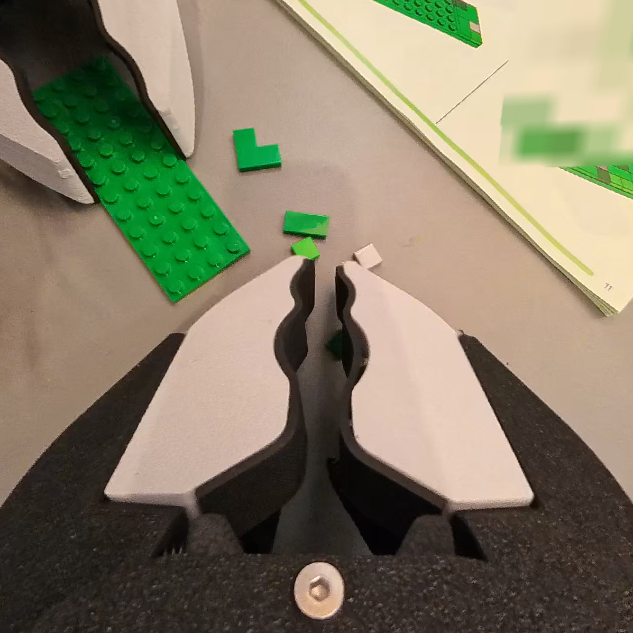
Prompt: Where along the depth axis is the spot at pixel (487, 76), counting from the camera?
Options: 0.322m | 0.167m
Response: 0.167m

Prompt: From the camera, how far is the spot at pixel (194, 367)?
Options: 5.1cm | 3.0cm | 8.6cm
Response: 8.6cm

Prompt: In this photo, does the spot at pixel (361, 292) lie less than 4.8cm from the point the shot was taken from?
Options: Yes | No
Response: No

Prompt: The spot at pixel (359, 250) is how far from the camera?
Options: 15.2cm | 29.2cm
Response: 15.2cm

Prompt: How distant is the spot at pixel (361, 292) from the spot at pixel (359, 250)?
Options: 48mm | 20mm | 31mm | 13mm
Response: 48mm

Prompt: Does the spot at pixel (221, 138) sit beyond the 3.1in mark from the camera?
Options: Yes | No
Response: Yes

